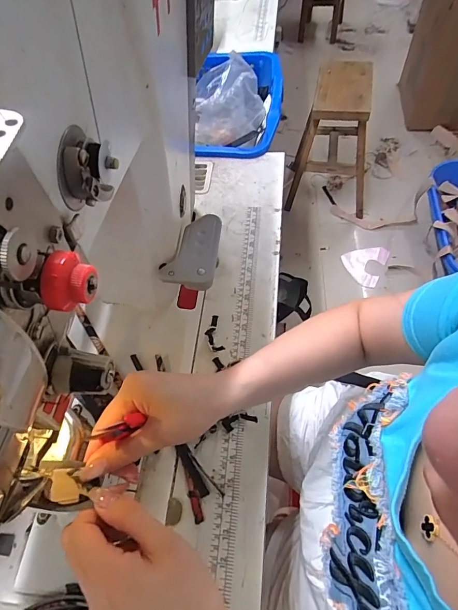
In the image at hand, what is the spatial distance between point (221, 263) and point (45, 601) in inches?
18.04

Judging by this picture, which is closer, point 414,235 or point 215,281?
point 215,281

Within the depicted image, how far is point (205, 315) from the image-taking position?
0.534 metres

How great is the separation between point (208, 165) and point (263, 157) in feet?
0.356

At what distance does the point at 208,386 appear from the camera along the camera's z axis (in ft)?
0.994

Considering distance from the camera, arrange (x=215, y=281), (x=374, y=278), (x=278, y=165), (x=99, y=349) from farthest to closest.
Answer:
(x=374, y=278), (x=278, y=165), (x=215, y=281), (x=99, y=349)

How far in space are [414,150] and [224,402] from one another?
6.561ft

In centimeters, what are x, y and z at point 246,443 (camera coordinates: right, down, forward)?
(2.1, 16.9, 44.7)

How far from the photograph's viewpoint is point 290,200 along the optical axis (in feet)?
5.378

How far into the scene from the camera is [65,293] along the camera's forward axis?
0.432 feet

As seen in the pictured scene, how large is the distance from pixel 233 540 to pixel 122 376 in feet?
0.759

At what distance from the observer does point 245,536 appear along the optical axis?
15.72 inches

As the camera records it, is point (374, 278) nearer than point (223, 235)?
No

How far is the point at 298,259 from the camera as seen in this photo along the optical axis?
5.104 ft

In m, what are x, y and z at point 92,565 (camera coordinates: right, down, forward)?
(-0.086, 0.165, 0.231)

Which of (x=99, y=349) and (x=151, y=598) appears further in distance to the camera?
(x=99, y=349)

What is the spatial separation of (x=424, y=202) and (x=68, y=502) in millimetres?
1695

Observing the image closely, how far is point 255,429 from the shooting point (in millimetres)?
454

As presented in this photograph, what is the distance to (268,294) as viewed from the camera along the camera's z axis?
0.553 meters

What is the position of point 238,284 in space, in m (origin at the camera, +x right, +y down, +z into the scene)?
(0.015, -0.031, 0.564)

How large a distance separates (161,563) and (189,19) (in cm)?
46.1

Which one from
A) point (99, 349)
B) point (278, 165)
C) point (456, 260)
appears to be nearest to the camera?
point (99, 349)

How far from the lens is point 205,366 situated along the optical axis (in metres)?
0.495
